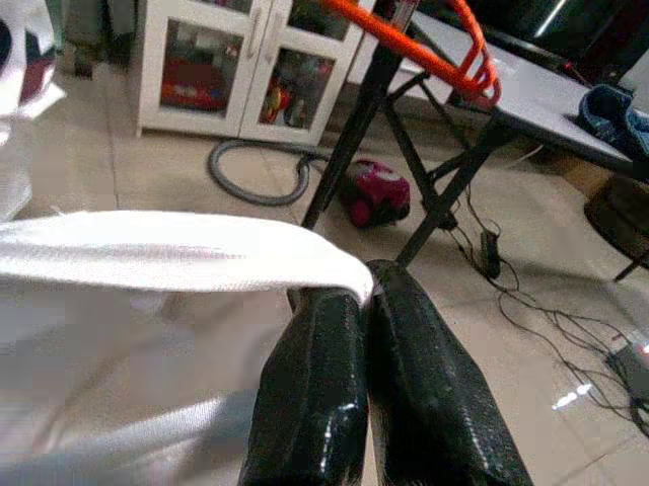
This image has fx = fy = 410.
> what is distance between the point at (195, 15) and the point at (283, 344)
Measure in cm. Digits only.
125.6
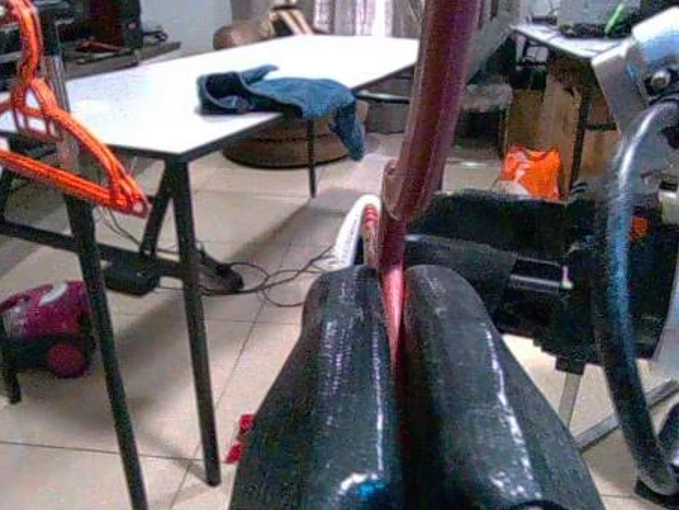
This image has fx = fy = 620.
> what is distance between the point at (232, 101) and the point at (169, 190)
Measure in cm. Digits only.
22.0
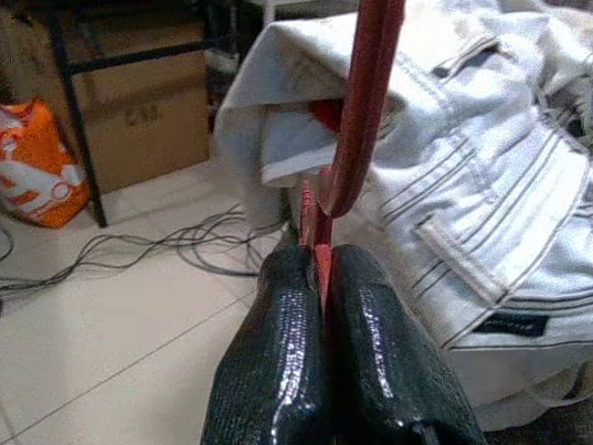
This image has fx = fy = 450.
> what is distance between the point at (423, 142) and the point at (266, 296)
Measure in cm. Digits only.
15.7
